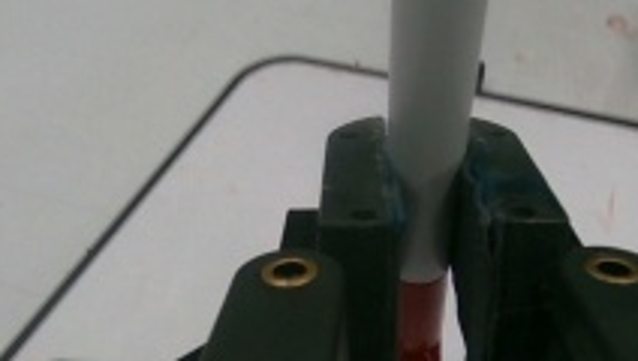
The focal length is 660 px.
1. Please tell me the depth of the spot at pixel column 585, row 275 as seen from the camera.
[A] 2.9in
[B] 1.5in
A
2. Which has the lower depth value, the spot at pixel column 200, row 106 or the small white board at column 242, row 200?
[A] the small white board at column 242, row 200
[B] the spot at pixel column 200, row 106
A
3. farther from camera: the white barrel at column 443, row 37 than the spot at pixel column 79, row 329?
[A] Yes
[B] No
B
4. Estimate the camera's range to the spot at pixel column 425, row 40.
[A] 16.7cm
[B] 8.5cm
B
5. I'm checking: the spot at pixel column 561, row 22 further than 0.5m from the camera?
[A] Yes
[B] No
B
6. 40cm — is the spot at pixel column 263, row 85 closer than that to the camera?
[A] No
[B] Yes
B
